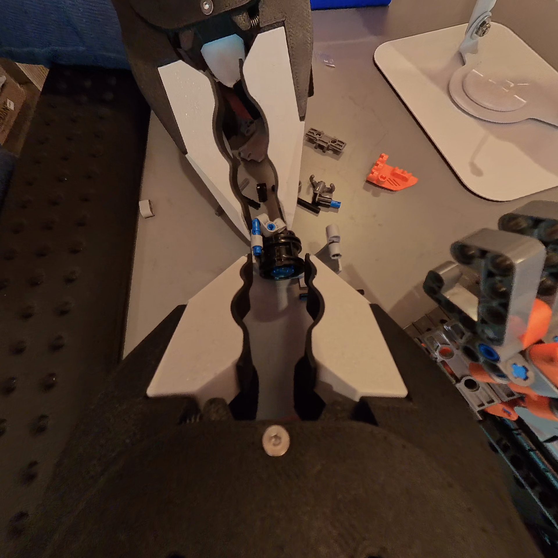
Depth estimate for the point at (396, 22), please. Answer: 28.3 cm
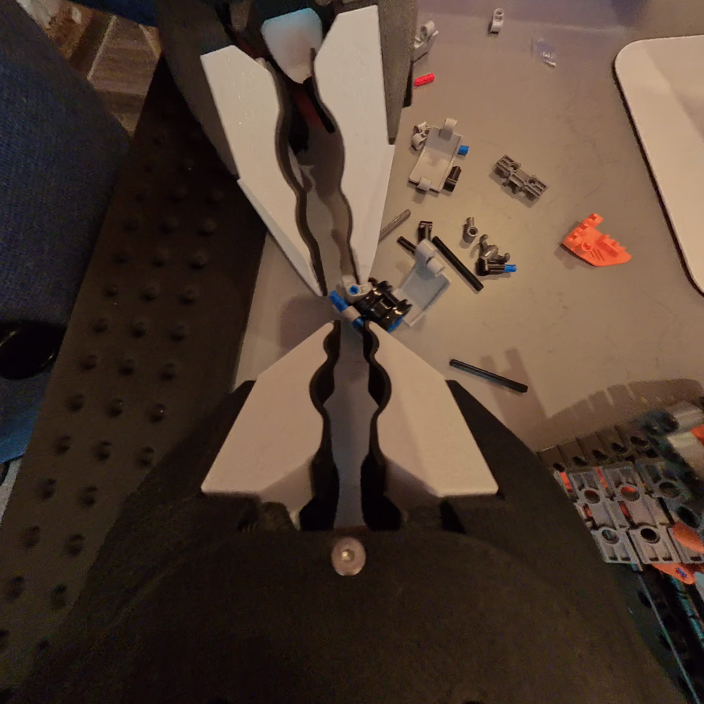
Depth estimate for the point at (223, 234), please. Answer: 17.8 cm
